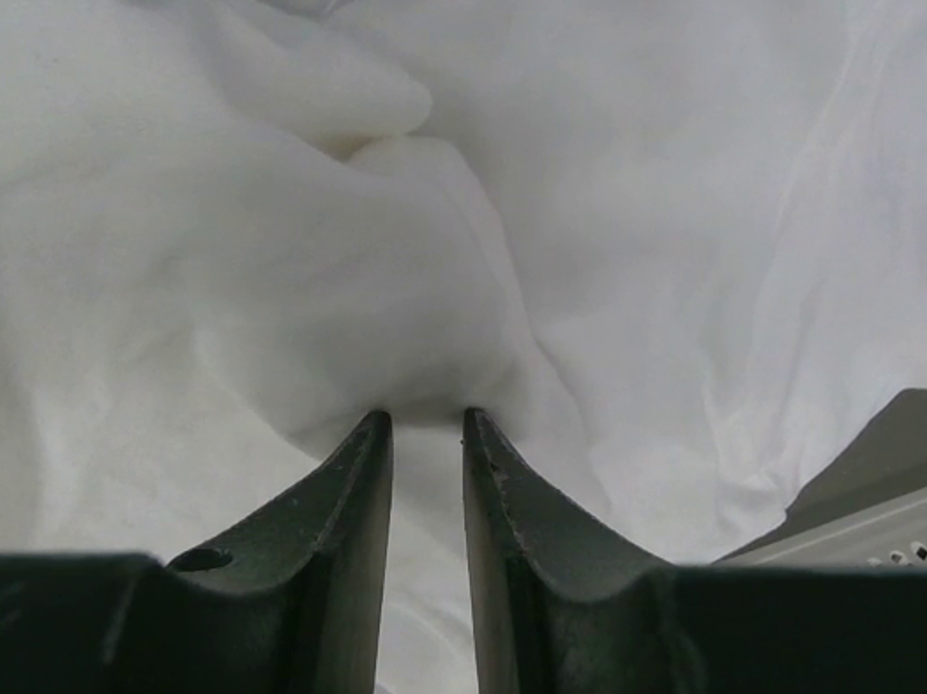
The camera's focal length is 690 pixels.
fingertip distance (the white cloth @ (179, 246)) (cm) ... 6.2
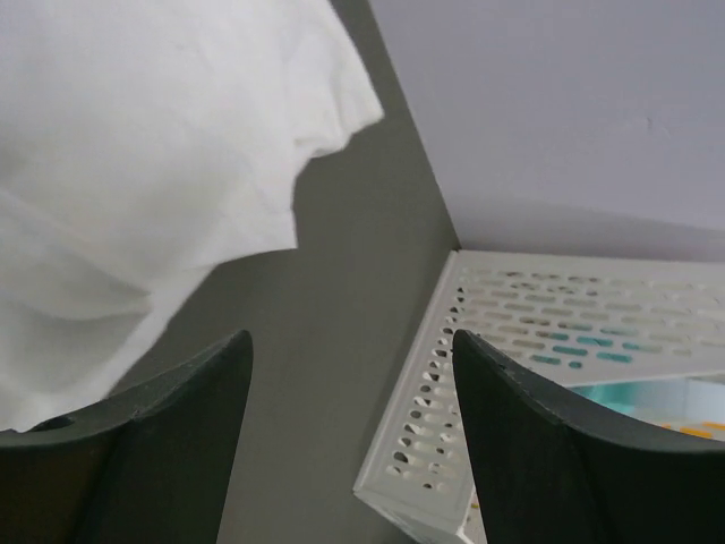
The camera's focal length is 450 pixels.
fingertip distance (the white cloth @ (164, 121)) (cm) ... 12.7
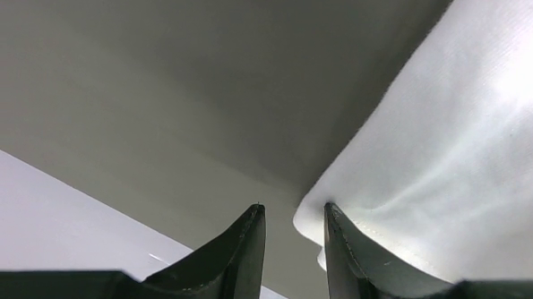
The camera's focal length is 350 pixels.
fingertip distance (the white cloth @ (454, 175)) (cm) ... 6.9
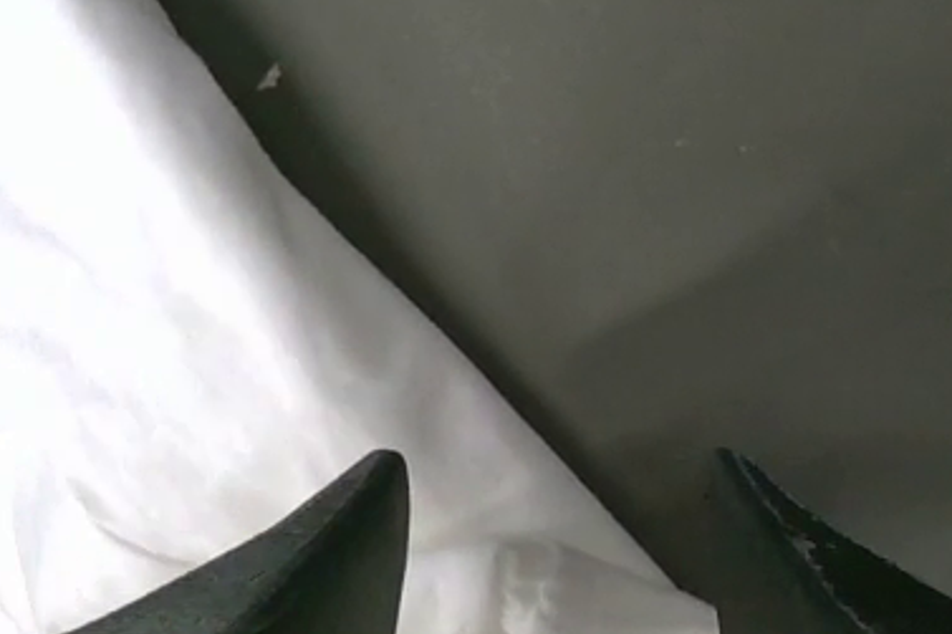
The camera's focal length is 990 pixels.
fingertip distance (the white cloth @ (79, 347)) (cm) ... 9.4
